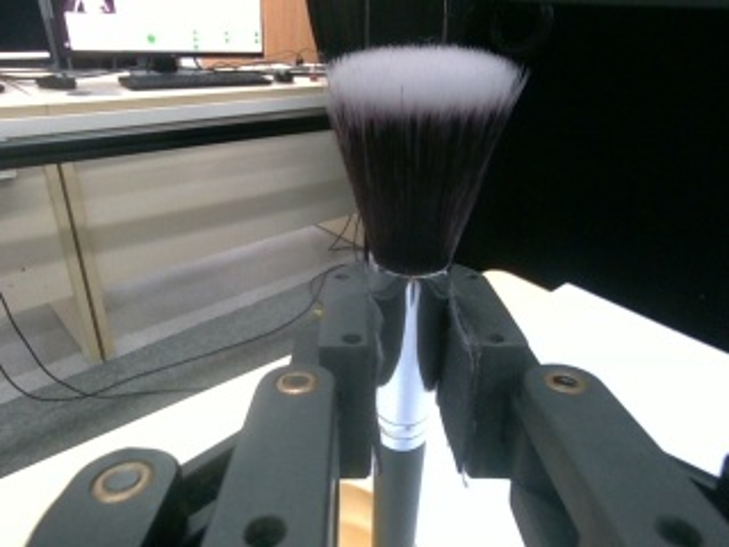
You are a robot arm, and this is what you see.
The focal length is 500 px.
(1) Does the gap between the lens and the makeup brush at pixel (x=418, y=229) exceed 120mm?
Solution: no
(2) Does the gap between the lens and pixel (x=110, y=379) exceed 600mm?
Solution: yes
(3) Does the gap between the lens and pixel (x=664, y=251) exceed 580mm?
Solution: yes
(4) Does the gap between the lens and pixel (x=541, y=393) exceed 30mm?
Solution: yes
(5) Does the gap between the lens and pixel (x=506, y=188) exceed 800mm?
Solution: yes
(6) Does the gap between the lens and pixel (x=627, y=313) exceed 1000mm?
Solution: no
